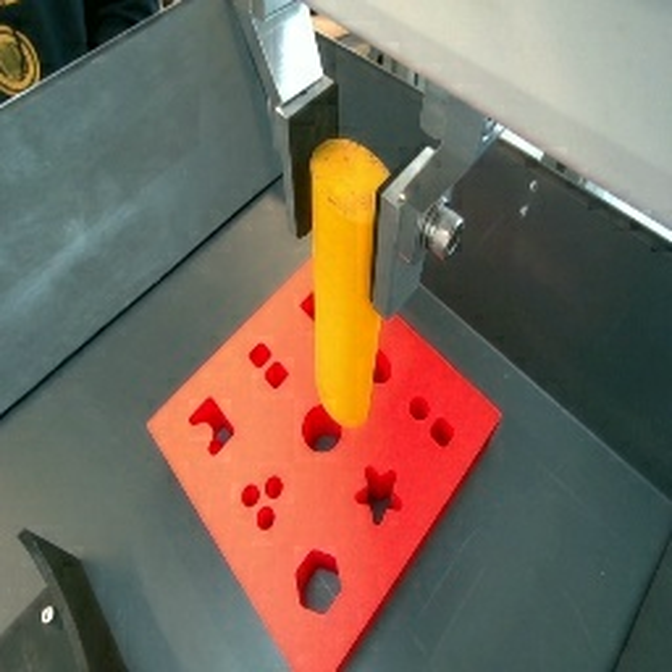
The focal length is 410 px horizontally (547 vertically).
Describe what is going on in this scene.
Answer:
A gripper with two fingers is holding a yellow peg upright over a red board with holes of various shapes. The board lies on a dark grey surface with raised walls behind it, and the peg's lower end is near a round hole in the middle of the board.
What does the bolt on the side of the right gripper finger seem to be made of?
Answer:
It seems to be made of shiny metal.
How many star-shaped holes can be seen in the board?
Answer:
There is one star-shaped hole.
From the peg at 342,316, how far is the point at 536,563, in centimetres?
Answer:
30.3 centimetres
